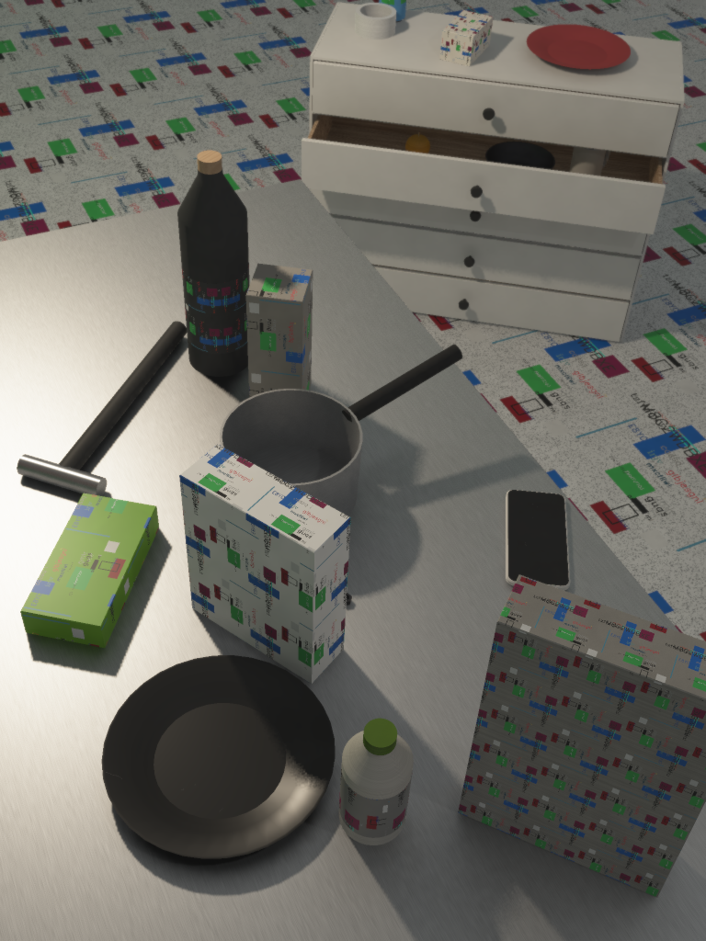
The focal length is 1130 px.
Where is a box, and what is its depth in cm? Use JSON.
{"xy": [266, 561], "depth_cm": 111.7}
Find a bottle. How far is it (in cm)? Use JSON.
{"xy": [375, 784], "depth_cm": 100.5}
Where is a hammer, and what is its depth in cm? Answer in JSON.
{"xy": [101, 425], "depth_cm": 144.7}
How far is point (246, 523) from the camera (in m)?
1.098
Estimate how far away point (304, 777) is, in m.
1.110
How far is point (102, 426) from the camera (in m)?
1.446
